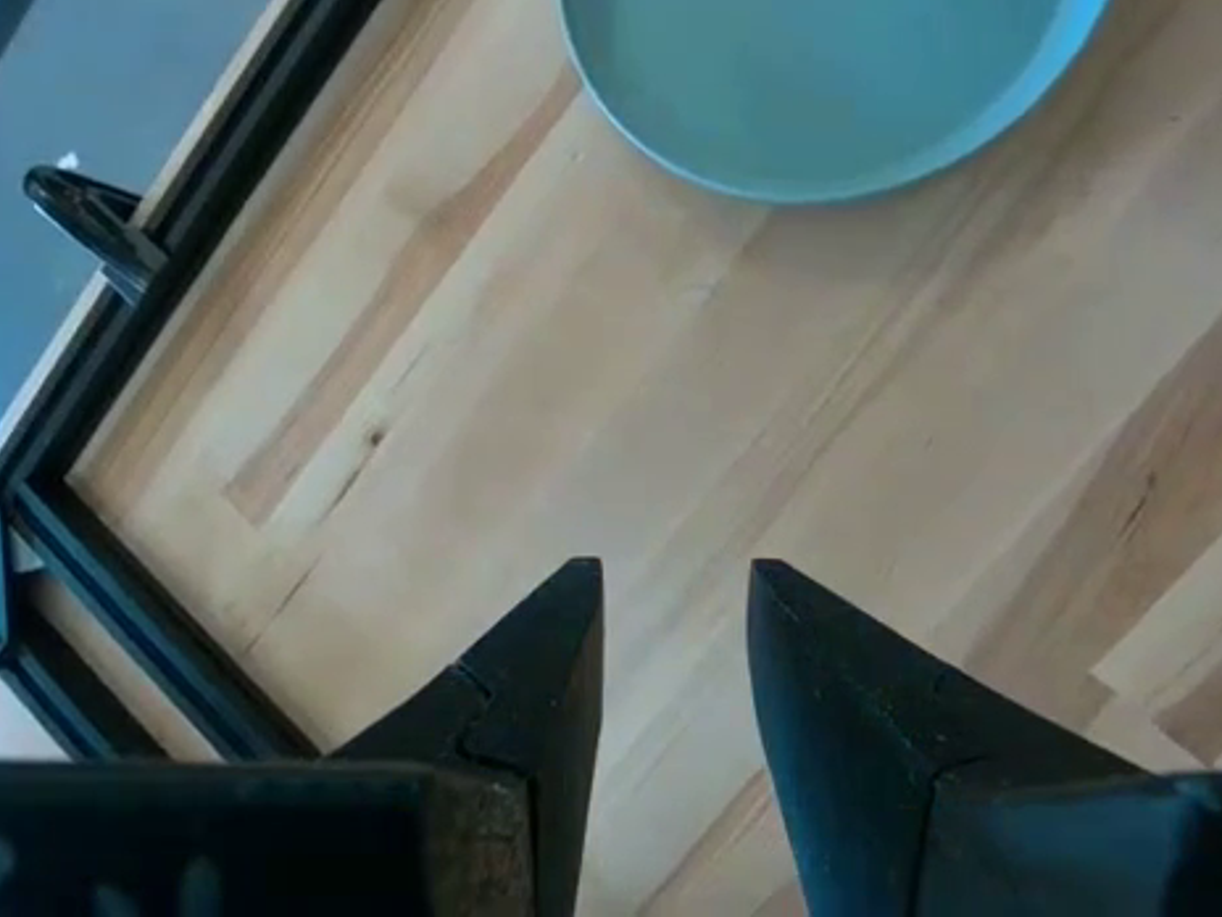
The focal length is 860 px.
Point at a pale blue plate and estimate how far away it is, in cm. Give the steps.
Pixel: (804, 85)
Endpoints: (588, 85), (1049, 85)
Apparent size = 1049 − 588 = 461 px
Real size ≈ 15.3 cm
Depth = focal length × real size / apparent size = 860 × 15.3 / 461 = 28.5 cm
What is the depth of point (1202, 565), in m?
0.27
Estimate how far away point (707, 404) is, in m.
0.31
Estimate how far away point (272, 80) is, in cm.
34.5
